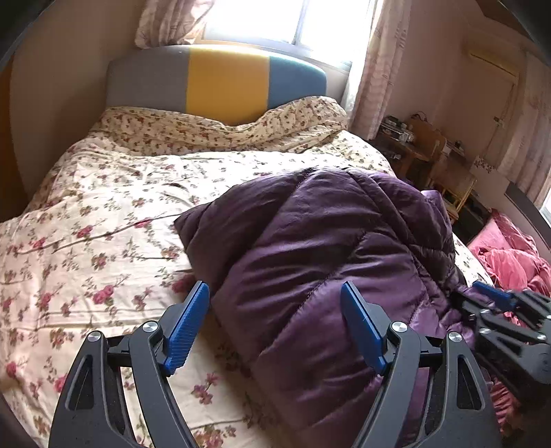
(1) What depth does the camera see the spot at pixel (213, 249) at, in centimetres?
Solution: Roughly 16.9 centimetres.
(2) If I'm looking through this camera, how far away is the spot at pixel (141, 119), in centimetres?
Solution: The camera is 65.5 centimetres from the spot at pixel (141, 119).
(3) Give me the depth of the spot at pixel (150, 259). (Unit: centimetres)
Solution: Depth: 23.1 centimetres.
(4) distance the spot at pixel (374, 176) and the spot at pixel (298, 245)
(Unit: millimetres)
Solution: That's roughly 91 millimetres.
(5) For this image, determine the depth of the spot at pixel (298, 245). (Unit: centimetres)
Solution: 14.0 centimetres, roughly.
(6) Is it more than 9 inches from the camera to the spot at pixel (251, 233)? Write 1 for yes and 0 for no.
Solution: 0
